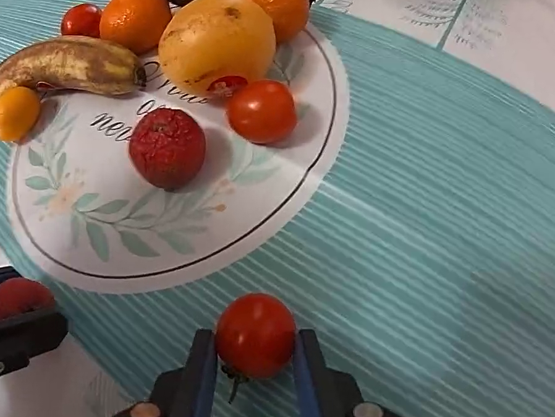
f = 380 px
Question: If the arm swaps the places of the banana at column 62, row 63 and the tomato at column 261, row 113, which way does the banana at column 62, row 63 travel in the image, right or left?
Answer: right

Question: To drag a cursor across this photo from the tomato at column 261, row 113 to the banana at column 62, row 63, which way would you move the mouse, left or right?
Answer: left

